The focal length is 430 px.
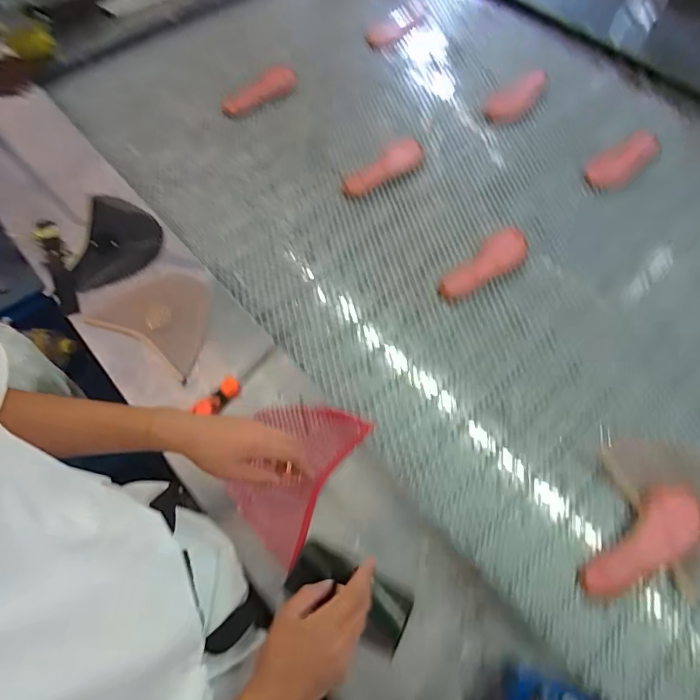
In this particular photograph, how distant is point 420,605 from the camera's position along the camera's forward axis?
1.859 ft

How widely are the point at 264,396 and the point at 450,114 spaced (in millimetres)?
840

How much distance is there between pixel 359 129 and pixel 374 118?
0.207 ft

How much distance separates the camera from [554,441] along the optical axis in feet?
2.272

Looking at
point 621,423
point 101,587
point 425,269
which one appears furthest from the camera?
point 425,269

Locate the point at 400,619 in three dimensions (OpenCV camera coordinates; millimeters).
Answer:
(65, 349, 560)

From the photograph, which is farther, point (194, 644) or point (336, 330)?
point (336, 330)

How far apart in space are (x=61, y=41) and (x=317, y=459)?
4.122 ft

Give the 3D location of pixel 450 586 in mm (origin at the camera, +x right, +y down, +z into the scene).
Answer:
(134, 316, 577)

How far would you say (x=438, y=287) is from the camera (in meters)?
0.824

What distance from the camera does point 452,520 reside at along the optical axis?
0.638 m

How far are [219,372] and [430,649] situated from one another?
0.509m

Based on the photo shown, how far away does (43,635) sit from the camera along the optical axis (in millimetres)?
230

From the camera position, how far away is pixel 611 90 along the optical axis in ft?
3.214

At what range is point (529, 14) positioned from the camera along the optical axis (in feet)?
3.930

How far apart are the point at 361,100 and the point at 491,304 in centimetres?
64.9

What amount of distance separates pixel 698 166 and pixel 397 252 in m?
0.726

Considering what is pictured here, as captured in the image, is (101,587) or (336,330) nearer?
(101,587)

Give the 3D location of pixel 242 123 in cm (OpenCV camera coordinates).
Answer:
(-25.8, -54.2, 103.6)

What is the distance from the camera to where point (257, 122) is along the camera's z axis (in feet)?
3.402

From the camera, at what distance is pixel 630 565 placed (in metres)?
0.609

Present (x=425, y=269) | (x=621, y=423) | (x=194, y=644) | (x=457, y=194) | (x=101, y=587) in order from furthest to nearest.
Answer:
(x=457, y=194), (x=425, y=269), (x=621, y=423), (x=194, y=644), (x=101, y=587)
